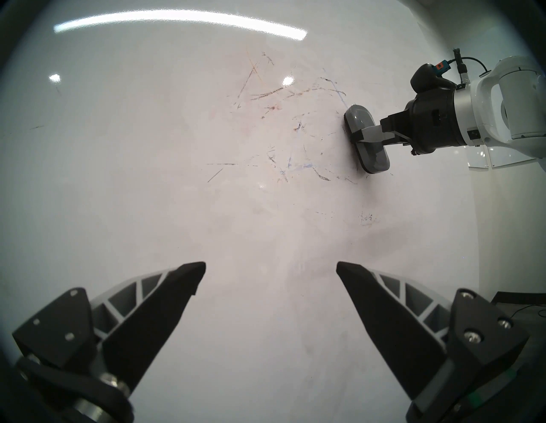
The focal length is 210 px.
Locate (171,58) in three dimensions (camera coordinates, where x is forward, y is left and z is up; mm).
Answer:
(253, 138, 209)

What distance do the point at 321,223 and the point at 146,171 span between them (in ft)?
0.817

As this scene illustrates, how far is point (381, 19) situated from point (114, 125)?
71.3 centimetres

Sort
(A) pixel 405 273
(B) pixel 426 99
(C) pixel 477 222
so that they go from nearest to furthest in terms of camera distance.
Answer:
(B) pixel 426 99 < (A) pixel 405 273 < (C) pixel 477 222

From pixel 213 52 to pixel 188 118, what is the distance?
11.7 cm

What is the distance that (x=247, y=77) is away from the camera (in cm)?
29.5

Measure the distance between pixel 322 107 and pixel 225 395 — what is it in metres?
0.455

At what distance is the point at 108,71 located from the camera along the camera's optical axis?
0.719 feet

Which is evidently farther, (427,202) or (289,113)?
(427,202)

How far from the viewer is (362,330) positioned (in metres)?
0.328

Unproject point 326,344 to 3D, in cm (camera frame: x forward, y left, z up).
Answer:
(29.7, -8.4, -20.6)

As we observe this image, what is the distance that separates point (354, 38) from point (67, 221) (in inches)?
24.17

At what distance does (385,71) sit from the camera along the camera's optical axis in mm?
434

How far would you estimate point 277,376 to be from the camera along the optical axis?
0.858 feet

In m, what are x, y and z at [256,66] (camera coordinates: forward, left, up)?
(0.303, 0.024, 0.222)

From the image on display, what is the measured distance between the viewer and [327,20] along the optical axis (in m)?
0.381

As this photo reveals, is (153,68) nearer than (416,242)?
Yes

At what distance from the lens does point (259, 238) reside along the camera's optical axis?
27.7 cm

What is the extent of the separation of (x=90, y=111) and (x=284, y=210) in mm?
281

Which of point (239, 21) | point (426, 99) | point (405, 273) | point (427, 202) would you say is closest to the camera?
point (426, 99)

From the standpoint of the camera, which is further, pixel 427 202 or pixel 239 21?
pixel 427 202

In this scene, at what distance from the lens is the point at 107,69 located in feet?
0.716

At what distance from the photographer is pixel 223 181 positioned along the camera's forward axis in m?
0.267
